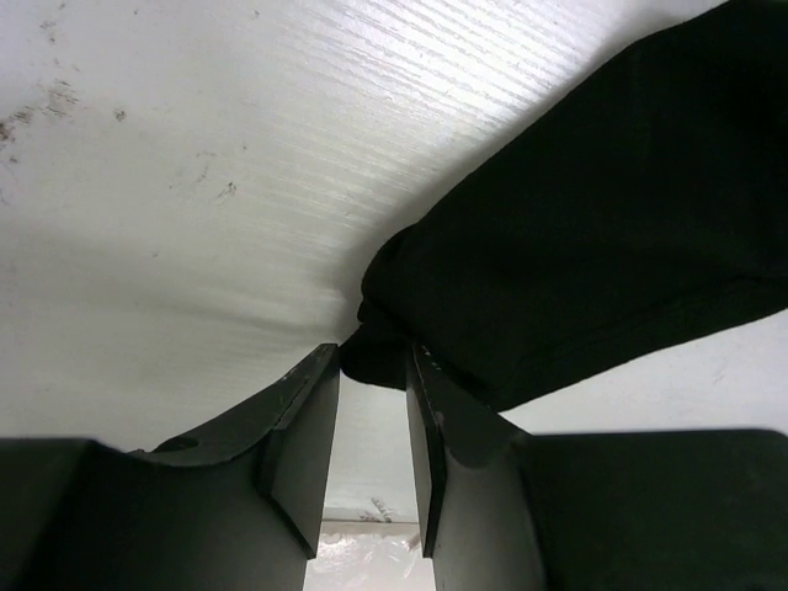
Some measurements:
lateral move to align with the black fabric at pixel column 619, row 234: 88 mm right
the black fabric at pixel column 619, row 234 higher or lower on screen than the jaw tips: higher
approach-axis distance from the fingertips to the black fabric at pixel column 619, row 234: 44 mm
